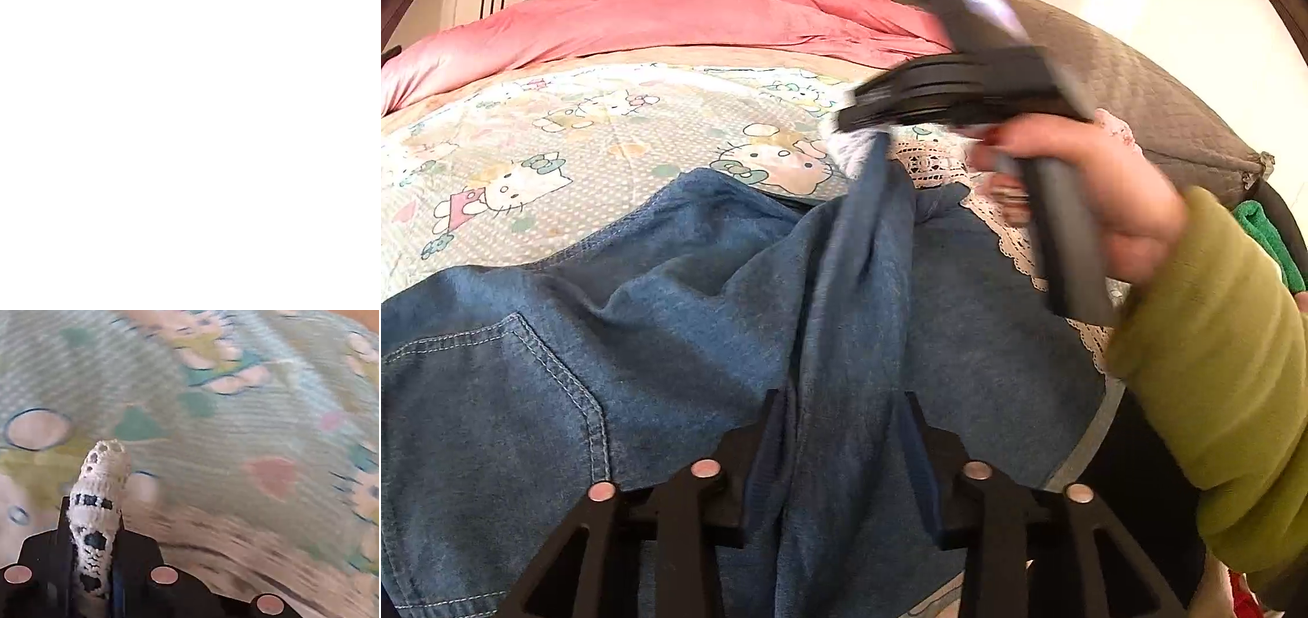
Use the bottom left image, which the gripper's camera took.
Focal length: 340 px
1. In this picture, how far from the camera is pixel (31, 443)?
15.9 cm.
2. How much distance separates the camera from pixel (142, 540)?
9.8 cm.
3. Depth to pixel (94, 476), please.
10.0 cm.
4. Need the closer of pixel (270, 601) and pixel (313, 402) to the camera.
Pixel (270, 601).
